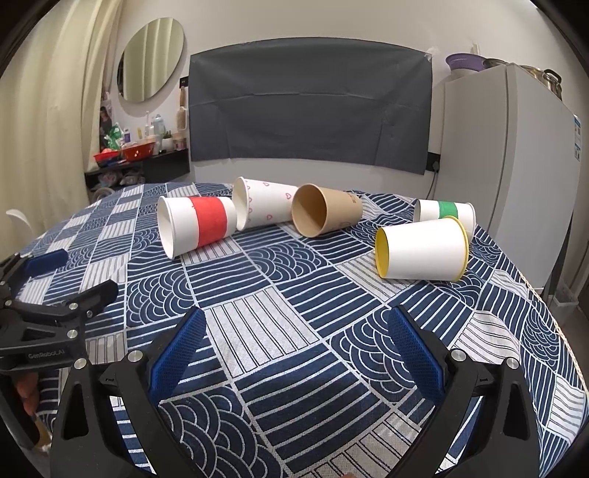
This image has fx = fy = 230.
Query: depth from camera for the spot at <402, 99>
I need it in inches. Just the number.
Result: 29.4
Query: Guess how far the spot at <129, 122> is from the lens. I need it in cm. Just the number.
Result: 95.3
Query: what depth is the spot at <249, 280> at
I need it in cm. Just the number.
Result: 22.3
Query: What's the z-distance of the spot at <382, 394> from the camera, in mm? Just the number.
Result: 116
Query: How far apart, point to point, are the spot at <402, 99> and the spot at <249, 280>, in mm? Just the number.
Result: 990
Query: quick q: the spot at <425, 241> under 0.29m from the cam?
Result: yes
